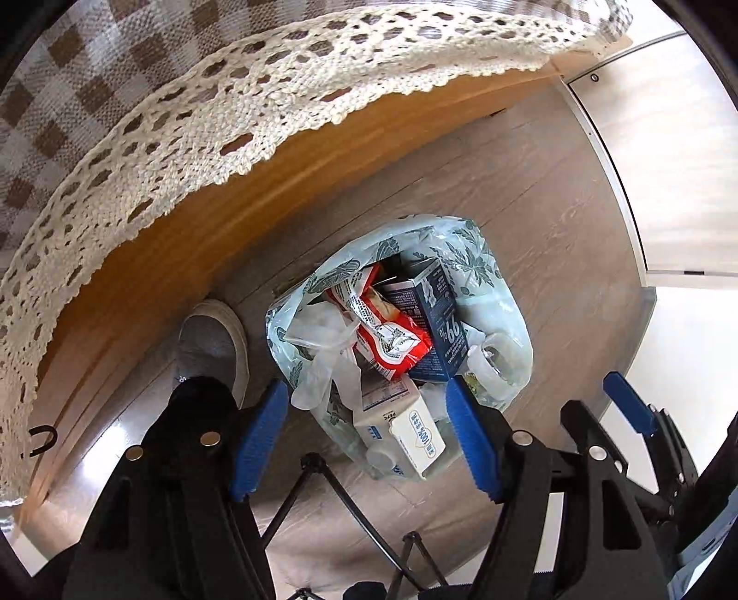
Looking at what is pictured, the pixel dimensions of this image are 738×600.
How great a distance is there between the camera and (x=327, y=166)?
7.59 inches

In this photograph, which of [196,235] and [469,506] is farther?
[469,506]

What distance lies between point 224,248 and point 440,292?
0.219 m

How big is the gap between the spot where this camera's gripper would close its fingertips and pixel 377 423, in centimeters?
12.6

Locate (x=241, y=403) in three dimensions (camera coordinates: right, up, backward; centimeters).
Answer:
(-18.6, -13.9, -38.6)

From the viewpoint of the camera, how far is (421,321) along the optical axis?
29.0 centimetres

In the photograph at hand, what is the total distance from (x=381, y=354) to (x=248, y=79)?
0.844ft

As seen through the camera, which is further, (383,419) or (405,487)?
(405,487)

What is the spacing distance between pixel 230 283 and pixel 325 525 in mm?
512

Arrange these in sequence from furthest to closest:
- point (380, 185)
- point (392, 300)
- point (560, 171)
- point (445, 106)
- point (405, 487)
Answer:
point (560, 171)
point (405, 487)
point (380, 185)
point (392, 300)
point (445, 106)

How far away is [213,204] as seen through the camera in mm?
120

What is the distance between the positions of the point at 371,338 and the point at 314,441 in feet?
0.944

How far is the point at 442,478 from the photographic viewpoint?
0.534m

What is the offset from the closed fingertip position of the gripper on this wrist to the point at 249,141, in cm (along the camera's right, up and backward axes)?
(-3.0, 7.9, 7.0)

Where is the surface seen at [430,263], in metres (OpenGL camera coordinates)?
(0.073, 0.053, -0.313)

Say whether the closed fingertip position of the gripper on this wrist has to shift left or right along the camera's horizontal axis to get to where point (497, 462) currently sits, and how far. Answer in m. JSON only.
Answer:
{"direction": "right", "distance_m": 0.039}

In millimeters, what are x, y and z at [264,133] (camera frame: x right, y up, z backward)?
(-26, 46, -60)

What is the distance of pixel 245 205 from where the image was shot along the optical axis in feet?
0.503

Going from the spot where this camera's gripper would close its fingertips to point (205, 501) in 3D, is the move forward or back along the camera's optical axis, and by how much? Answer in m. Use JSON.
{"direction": "back", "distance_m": 0.080}

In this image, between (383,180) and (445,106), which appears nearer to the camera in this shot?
(445,106)

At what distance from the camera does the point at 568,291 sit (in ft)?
1.956

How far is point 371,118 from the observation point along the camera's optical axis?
0.145m

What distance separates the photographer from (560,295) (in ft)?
1.929

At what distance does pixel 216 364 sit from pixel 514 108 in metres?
0.864

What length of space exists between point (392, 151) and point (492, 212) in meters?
0.321

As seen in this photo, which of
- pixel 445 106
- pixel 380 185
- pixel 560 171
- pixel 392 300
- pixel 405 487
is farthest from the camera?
pixel 560 171

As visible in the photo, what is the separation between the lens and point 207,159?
5.6 cm
